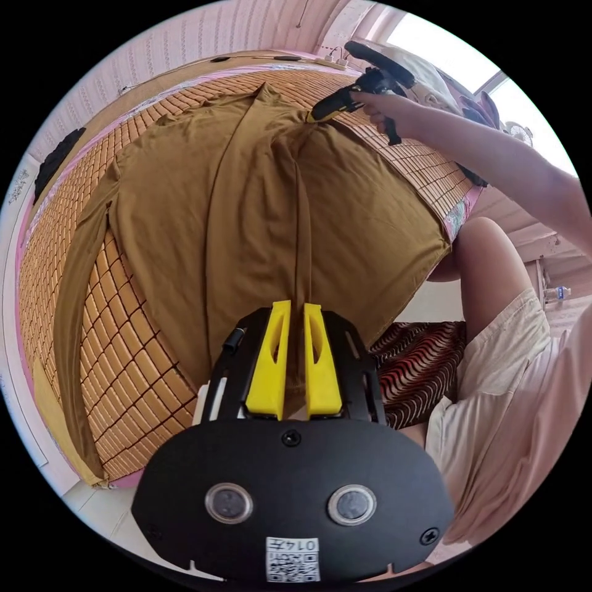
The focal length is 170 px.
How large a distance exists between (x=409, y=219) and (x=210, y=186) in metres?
0.328

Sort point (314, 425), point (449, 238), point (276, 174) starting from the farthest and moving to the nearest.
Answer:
point (449, 238) > point (276, 174) > point (314, 425)

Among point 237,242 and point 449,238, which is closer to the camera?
point 237,242

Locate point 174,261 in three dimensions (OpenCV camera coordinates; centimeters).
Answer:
(-15.0, -4.9, 17.6)

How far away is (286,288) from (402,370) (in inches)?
12.91

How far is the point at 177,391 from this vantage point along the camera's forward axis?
0.161 meters

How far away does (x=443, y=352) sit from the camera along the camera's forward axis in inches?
11.87

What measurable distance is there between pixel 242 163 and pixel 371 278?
25.3 cm

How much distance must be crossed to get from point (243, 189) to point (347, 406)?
0.256 m

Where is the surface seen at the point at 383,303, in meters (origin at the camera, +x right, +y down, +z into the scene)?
(0.122, 0.002, 0.233)

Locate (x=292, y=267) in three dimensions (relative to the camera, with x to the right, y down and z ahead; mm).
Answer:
(-7, -41, 203)

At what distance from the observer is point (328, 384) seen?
0.225ft

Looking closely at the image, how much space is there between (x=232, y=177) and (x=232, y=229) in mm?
87

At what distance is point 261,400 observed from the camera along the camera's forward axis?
0.202 ft

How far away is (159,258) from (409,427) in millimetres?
477

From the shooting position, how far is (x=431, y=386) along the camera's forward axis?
0.255m

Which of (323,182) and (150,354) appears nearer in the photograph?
(150,354)

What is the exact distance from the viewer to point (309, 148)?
23.3 centimetres

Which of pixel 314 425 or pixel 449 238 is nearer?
pixel 314 425

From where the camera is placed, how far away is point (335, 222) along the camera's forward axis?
0.222 m

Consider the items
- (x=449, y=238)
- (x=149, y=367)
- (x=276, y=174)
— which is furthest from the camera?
(x=449, y=238)

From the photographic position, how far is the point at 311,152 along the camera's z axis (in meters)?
0.233

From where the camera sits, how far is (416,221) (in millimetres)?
258
